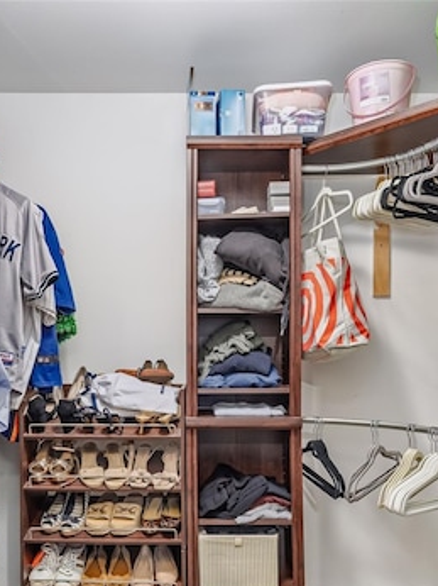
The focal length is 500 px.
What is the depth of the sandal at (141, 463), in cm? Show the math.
Opposite edges: (142, 443), (138, 488)
Real span ≈ 16.8 cm
Span in pixels = √((142 - 138)² + (488 - 443)²) = 45 px
Distance from the camera = focal length · real span / span in pixels = 500 · 16.8 / 45 = 186.7 cm
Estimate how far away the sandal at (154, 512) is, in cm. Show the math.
Opposite edges: (154, 495), (150, 533)
Real span ≈ 14.1 cm
Span in pixels = √((154 - 150)² + (533 - 495)²) = 38 px
Distance from the camera = focal length · real span / span in pixels = 500 · 14.1 / 38 = 185.5 cm
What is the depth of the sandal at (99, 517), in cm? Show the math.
Opposite edges: (99, 499), (99, 535)
Real span ≈ 13.4 cm
Span in pixels = 535 - 499 = 36 px
Distance from the camera = focal length · real span / span in pixels = 500 · 13.4 / 36 = 186.1 cm
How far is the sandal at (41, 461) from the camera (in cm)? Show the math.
Opposite edges: (42, 442), (37, 481)
Real span ≈ 14.5 cm
Span in pixels = √((42 - 37)² + (481 - 442)²) = 39 px
Distance from the camera = focal length · real span / span in pixels = 500 · 14.5 / 39 = 185.9 cm
